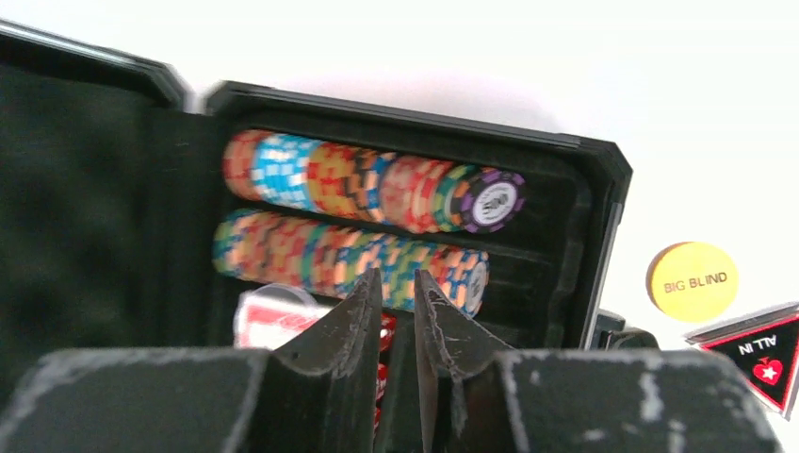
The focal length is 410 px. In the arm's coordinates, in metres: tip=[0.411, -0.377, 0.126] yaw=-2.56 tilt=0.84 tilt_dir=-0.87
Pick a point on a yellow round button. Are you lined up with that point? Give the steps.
Yellow round button: at (692, 276)
Spot straight below the gripper: (415, 255)
Offset right in the picture ≈ 0.158 m
Offset up in the picture ≈ -0.016 m
Picture right, in the arm's axes = (cos(yaw), sin(yaw)) = (cos(-2.56), sin(-2.56)) = (-0.836, -0.549)
Picture up, in the arm's axes = (-sin(yaw), cos(yaw)) = (0.549, -0.836)
Move = offset right × picture right + offset up × picture up = 0.158 × (-0.836, -0.549) + (-0.016) × (0.549, -0.836) = (-0.141, -0.073) m
New position = tip + move = (0.411, -0.377) + (-0.141, -0.073) = (0.270, -0.450) m
Distance to move = √((-0.141)² + (-0.073)²) = 0.159 m
Lined up (within 0.02 m)? 0.159 ≥ 0.02, so no
